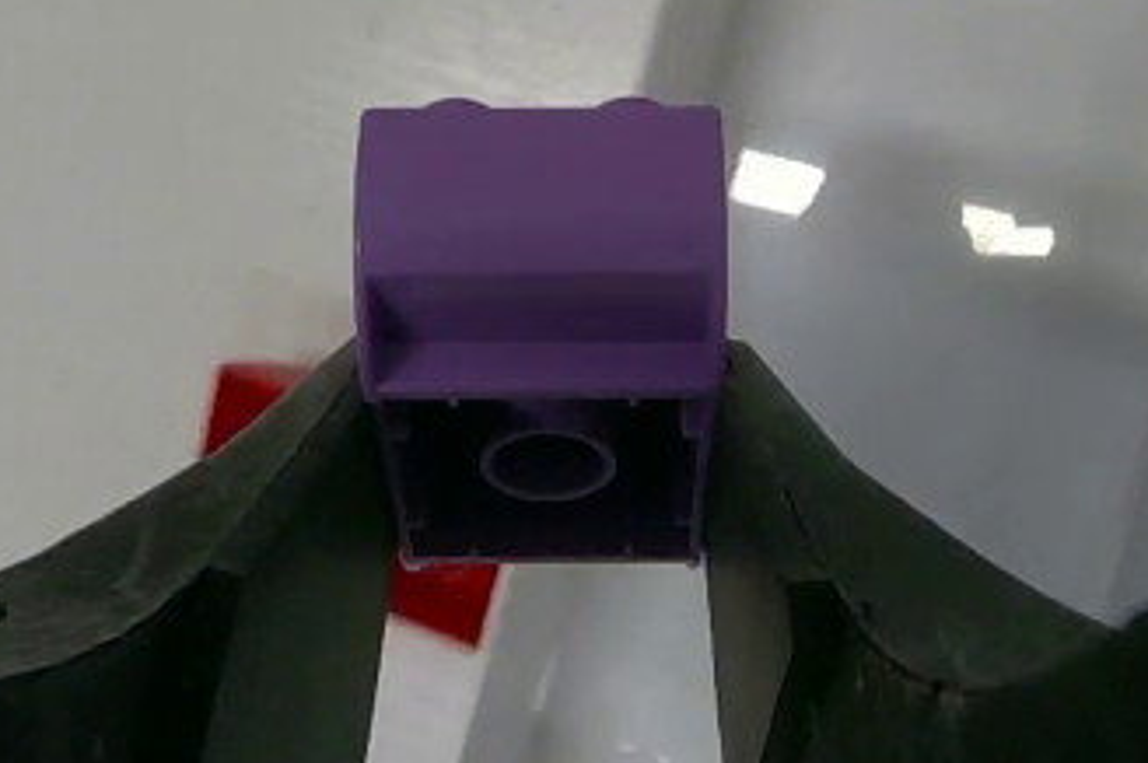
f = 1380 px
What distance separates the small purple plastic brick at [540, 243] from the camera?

12.0 cm

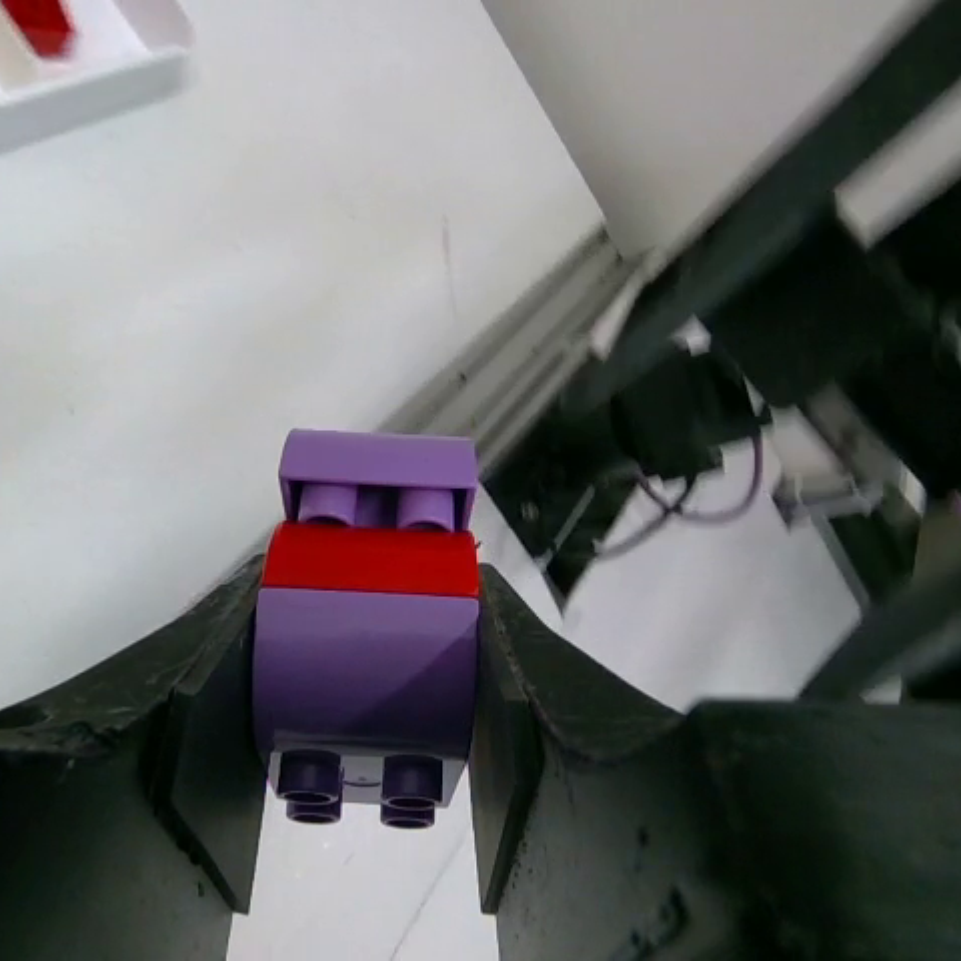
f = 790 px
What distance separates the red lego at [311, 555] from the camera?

11.8 cm

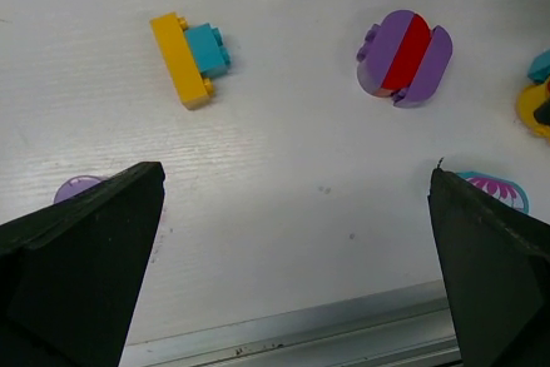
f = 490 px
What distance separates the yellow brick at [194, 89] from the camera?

33.8 cm

